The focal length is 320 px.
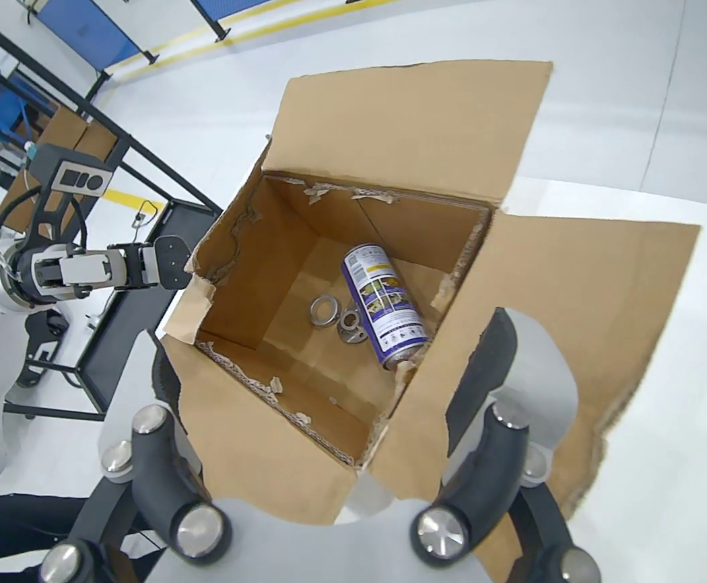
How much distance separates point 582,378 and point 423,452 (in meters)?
0.108

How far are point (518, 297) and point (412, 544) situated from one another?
0.673 ft

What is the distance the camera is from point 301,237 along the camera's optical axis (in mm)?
528

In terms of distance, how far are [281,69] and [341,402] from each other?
92.66 inches

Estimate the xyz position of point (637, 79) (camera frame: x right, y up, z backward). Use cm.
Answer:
(95.6, 71.2, -108.3)

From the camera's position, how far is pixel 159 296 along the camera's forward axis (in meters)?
1.048

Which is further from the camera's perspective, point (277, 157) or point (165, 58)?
point (165, 58)

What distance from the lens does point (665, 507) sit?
27.6cm

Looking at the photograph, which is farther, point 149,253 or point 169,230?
point 169,230

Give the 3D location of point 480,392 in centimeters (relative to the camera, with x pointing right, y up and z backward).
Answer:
(3.3, -2.7, -8.6)

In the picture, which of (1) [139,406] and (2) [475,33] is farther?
(2) [475,33]

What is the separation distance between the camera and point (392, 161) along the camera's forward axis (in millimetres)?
324

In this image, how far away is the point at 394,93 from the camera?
33.6cm

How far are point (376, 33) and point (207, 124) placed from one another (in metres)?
1.285

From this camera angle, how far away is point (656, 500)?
0.921 ft

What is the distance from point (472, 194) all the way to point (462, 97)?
96 millimetres

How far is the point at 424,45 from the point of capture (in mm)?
1609

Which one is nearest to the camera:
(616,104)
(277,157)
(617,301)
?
(617,301)

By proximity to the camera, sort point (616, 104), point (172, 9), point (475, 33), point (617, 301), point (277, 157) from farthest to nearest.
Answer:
1. point (172, 9)
2. point (475, 33)
3. point (616, 104)
4. point (277, 157)
5. point (617, 301)

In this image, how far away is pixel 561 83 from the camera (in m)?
1.201

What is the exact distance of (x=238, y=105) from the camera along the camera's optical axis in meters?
2.162

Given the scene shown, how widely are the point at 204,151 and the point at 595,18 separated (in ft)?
7.029

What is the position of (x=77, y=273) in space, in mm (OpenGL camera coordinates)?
(-219, 12, -243)
